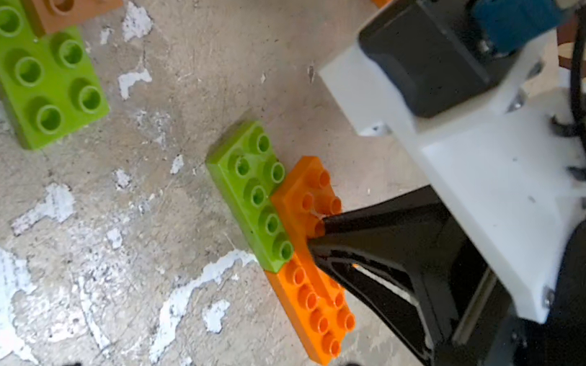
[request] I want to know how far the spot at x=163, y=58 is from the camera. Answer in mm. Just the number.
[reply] 197
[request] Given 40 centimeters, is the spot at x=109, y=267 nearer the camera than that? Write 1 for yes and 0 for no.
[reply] 1
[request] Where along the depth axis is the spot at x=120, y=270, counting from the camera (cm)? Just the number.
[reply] 18.9
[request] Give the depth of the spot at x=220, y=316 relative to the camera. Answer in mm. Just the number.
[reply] 230
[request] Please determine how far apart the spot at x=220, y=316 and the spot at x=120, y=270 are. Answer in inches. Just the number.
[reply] 2.3
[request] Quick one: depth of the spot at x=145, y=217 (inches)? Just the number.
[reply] 7.7
